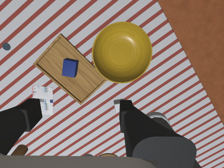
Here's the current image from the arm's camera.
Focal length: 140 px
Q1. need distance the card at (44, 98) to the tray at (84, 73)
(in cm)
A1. 13.6 cm.

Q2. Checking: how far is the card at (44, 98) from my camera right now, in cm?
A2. 37.8 cm.

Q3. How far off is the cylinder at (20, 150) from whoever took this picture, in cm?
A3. 40.2 cm.

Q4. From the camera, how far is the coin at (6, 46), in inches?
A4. 13.0 in.

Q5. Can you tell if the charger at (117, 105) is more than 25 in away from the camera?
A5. Nope.

